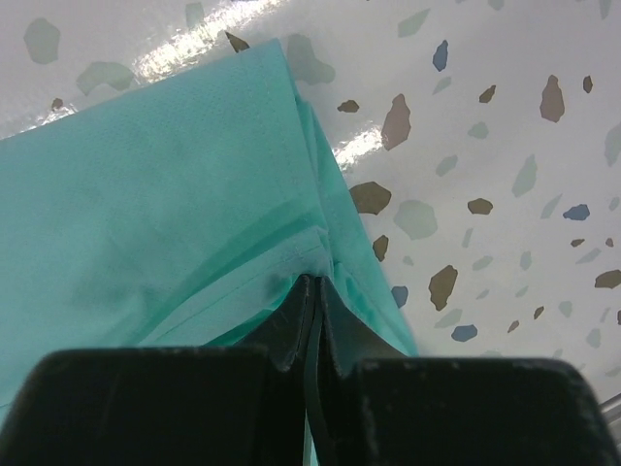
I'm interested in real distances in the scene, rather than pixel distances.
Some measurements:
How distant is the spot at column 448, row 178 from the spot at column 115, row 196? 14.3 cm
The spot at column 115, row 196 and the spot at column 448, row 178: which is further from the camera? the spot at column 448, row 178
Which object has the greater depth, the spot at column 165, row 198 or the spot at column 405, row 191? the spot at column 405, row 191
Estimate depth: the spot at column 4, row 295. 15.4 cm
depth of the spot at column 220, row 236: 16.3 cm
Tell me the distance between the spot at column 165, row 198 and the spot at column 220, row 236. 2.7 cm
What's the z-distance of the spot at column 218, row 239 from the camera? 16.3 cm
